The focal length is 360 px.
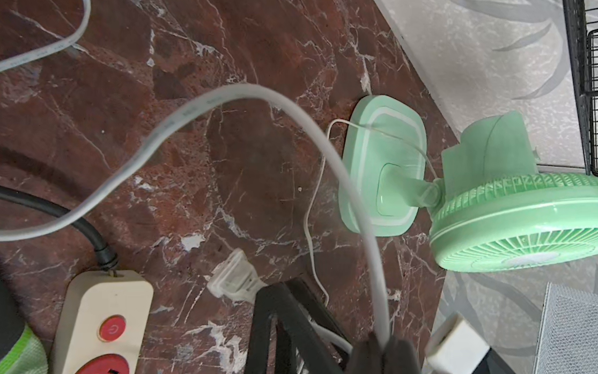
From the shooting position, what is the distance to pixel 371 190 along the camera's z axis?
1.636ft

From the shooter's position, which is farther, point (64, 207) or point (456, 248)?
point (456, 248)

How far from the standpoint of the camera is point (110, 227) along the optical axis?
1.051ft

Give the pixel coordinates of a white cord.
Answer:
(228, 93)

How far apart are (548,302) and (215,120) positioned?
588mm

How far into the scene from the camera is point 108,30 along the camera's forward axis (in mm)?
300

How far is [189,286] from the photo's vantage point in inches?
14.48

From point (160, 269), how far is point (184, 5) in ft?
0.696

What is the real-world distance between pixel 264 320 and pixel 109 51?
0.222 metres

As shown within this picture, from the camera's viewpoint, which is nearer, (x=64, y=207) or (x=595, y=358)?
(x=64, y=207)

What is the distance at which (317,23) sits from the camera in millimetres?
428

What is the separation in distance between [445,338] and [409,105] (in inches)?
17.75

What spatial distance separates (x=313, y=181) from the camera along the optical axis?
0.453 meters

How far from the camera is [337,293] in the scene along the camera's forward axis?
1.668 feet

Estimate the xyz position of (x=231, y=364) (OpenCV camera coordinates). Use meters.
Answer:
(-0.062, 0.167, 0.409)

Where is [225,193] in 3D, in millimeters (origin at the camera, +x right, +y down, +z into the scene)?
(-66, 5, 379)

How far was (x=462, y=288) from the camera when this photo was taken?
2.557 ft

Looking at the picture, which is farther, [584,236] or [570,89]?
[570,89]
